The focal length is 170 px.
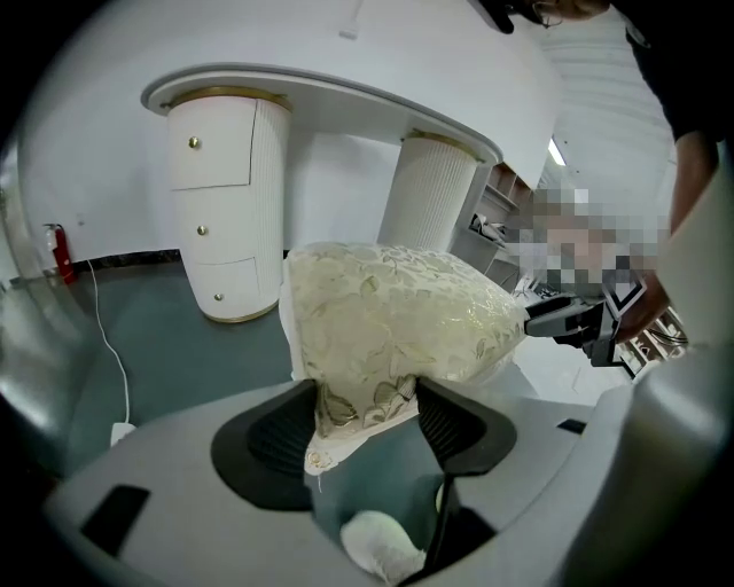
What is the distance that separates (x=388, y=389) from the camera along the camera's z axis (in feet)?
0.291

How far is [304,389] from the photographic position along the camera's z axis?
0.075 meters

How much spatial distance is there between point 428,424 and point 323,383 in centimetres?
5.9

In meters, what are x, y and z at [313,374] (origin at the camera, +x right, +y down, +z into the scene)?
(-0.030, 0.043, 0.088)

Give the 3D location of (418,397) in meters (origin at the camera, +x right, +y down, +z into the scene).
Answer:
(0.029, 0.059, 0.089)

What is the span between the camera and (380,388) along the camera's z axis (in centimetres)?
8.8

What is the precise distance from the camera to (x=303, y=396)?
2.85 inches

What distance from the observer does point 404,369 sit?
95 millimetres

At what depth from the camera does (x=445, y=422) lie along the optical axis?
0.062 m

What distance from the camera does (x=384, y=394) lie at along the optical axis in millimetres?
88

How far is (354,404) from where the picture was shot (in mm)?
85

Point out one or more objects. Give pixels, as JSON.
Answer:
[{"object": "table", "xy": [334, 98]}]
